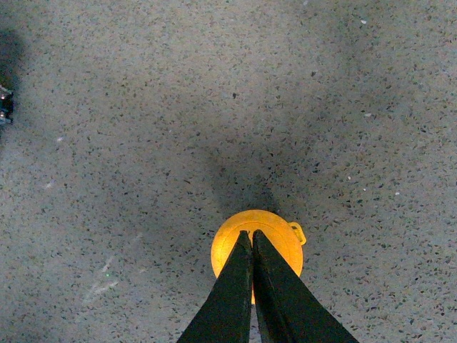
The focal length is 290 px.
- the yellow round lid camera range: 11.8 centimetres
